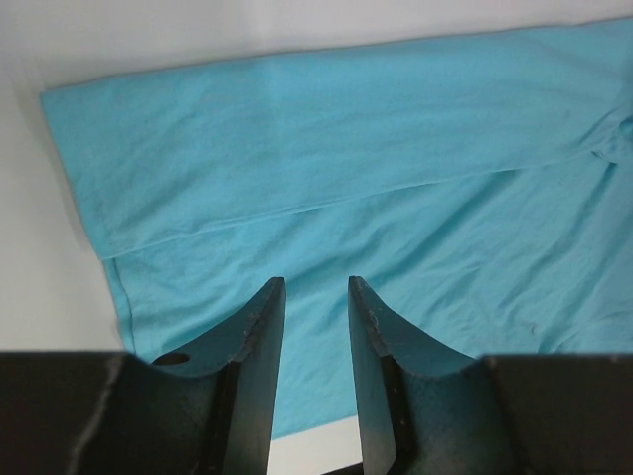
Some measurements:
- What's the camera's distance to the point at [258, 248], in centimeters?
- 29 centimeters.
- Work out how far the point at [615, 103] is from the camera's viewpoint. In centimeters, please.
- 32 centimeters.
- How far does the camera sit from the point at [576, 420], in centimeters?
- 3 centimeters.
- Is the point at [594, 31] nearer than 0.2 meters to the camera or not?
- No.
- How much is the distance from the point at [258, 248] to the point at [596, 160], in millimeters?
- 306 millimeters.
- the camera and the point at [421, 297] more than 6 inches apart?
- Yes.
